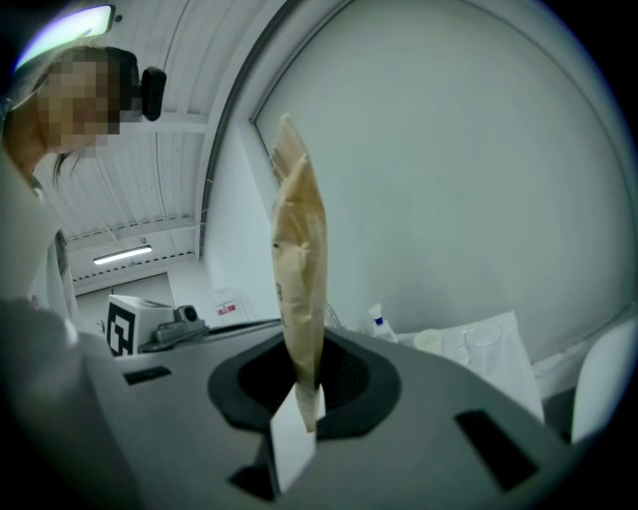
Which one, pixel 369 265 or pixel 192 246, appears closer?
pixel 369 265

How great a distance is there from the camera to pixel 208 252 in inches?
104.42

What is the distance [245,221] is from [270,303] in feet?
1.955

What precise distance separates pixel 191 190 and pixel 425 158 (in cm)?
252.5

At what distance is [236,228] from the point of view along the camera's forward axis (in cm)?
116.3

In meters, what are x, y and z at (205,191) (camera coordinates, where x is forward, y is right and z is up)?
(1.727, -1.531, 0.865)

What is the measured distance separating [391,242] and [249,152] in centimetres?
102.6

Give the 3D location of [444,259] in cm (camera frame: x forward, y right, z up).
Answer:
(39.8, 40.9, -1.8)

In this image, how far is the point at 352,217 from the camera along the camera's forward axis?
1.990 ft

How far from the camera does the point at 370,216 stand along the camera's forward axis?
551 mm

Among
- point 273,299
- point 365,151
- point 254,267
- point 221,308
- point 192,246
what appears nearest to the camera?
point 365,151

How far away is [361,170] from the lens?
534 millimetres

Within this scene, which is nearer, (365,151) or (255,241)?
(365,151)

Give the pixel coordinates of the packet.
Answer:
(299,268)

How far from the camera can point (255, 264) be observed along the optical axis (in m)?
1.008

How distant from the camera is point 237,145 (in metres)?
0.912

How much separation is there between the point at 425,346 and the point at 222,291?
62.51 inches

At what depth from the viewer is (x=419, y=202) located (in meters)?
0.422
